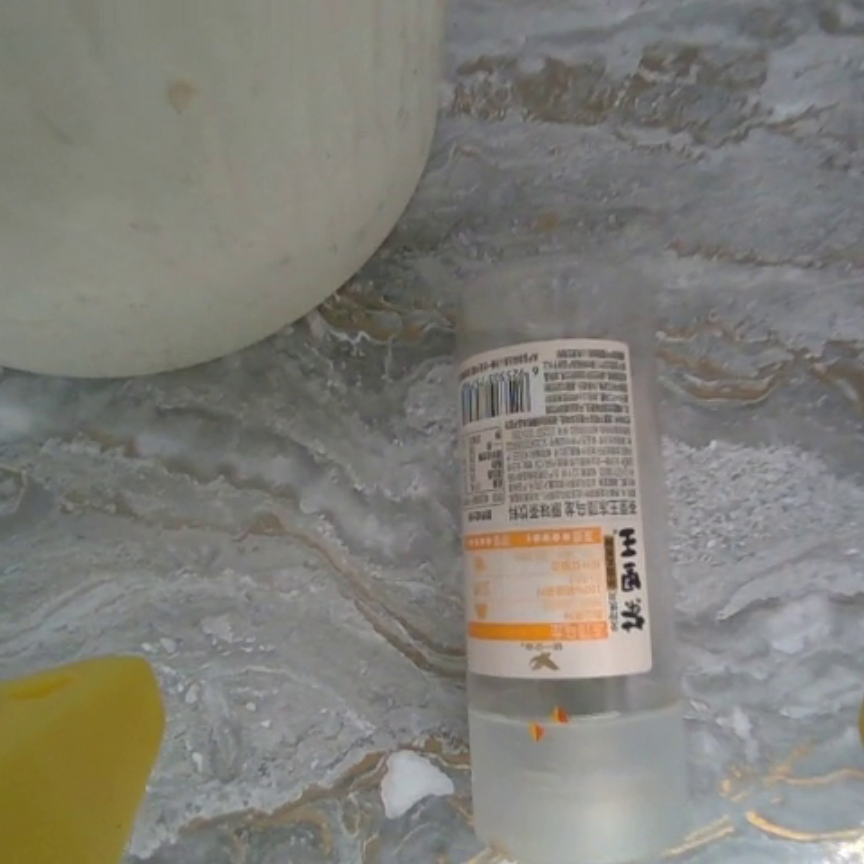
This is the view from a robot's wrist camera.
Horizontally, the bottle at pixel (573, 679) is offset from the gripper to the right.
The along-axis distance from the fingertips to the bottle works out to 6.0 centimeters.
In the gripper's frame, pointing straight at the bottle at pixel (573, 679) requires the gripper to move down.
